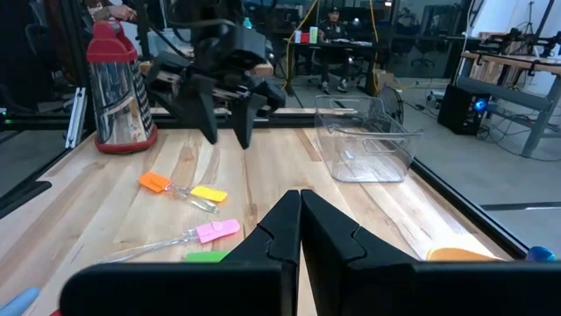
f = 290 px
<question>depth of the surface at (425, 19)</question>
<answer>3834 millimeters</answer>
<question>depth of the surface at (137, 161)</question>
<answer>578 millimeters</answer>
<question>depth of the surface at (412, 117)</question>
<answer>3585 millimeters</answer>
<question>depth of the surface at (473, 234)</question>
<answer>427 millimeters</answer>
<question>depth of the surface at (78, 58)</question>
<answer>624 millimeters</answer>
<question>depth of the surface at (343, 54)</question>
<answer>3912 millimeters</answer>
